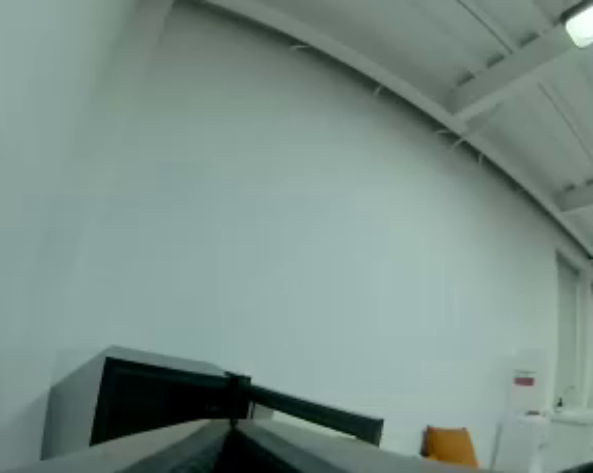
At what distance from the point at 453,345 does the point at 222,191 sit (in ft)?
5.209

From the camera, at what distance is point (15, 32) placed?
445 millimetres

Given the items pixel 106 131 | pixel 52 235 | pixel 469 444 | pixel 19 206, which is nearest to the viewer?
pixel 19 206

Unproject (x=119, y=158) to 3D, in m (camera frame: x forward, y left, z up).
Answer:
(1.072, 0.674, 0.318)

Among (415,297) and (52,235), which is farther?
(415,297)

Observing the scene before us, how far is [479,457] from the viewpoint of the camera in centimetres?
176.3

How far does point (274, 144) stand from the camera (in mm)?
1453

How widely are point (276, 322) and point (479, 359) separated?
153.0 cm

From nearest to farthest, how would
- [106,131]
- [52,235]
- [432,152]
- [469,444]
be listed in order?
[52,235], [106,131], [469,444], [432,152]

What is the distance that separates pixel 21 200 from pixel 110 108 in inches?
22.65

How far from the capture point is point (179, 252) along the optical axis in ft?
3.628

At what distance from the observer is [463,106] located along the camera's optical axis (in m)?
1.994

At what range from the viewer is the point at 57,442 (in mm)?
705

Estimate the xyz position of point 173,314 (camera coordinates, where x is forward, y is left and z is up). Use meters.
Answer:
(1.038, 0.437, -0.281)

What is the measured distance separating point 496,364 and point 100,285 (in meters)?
2.469

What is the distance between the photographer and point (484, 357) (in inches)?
76.45

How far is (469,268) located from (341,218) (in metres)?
1.090

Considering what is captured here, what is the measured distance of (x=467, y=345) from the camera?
6.123ft

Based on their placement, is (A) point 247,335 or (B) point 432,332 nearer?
(A) point 247,335

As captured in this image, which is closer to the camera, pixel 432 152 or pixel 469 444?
pixel 469 444

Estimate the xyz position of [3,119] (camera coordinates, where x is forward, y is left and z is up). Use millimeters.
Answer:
(502, 653, 293)

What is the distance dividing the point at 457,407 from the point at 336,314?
3.625 feet

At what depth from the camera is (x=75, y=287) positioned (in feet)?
2.880
